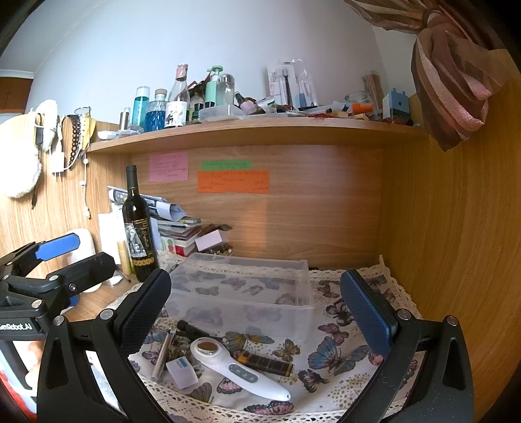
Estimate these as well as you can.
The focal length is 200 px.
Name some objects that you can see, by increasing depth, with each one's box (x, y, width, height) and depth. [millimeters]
small white box: [166, 356, 32, 33], 173 mm
silver tube: [151, 328, 24, 54], 187 mm
white handheld beauty device: [190, 337, 100, 64], 213 mm
black and amber tube: [237, 351, 56, 26], 221 mm
clear plastic box: [199, 104, 47, 19], 274 mm
blue liquid bottle: [145, 89, 22, 43], 352 mm
silver tube: [120, 108, 10, 22], 372 mm
clear plastic box: [165, 253, 149, 88], 397 mm
dark wine bottle: [122, 165, 36, 117], 403 mm
blue liquid bottle: [132, 86, 18, 43], 420 mm
small white box: [195, 230, 34, 22], 503 mm
orange sticky note: [197, 170, 72, 24], 527 mm

